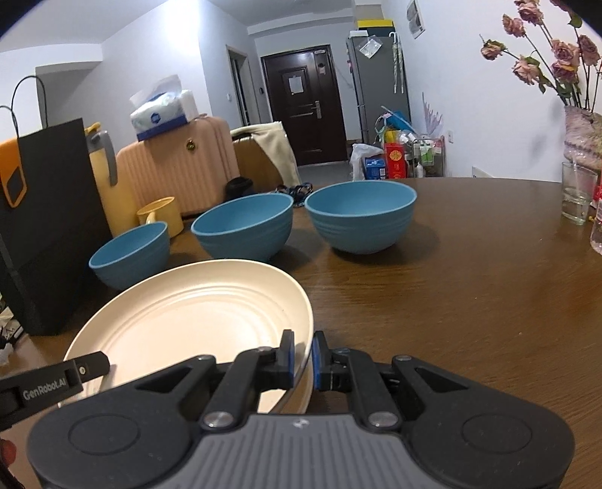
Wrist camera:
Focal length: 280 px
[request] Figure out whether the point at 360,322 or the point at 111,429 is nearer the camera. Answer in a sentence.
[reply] Looking at the point at 111,429 and the point at 360,322, what sits nearer the lens is the point at 111,429.
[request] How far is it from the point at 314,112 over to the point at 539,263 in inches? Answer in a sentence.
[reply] The Euclidean distance from the point at 314,112 to the point at 539,263 measures 191.3 inches.
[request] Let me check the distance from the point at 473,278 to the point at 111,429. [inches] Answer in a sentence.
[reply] Measured point to point, the point at 473,278 and the point at 111,429 are 13.5 inches apart.
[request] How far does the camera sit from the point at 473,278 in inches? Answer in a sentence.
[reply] Seen from the camera, the point at 473,278 lies at a depth of 11.2 inches.
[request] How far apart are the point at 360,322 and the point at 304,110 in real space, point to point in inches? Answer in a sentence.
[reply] Measured point to point, the point at 360,322 and the point at 304,110 are 194.1 inches apart.
